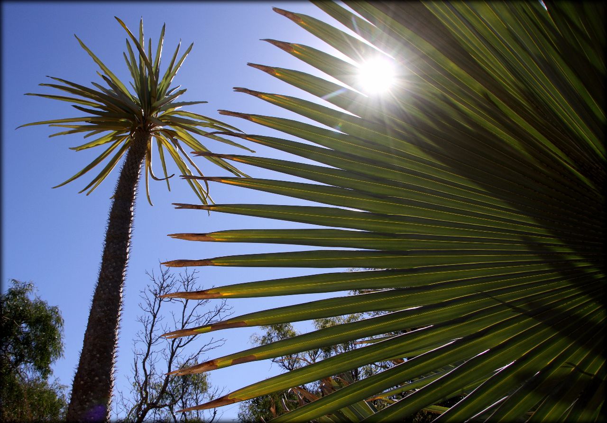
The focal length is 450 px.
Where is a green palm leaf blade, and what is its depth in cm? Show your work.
Pixel: (374, 279)
Opposite edges: (168, 294), (590, 267)
Size in pixels = √((590 - 168)² + (294 - 267)²) = 423 px
Actual size ≈ 75.0 cm
Depth = focal length × actual size / size in pixels = 450 × 75.0 / 423 = 79.8 cm
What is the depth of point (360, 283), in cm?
79.9
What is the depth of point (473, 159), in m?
0.796
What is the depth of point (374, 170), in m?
0.807
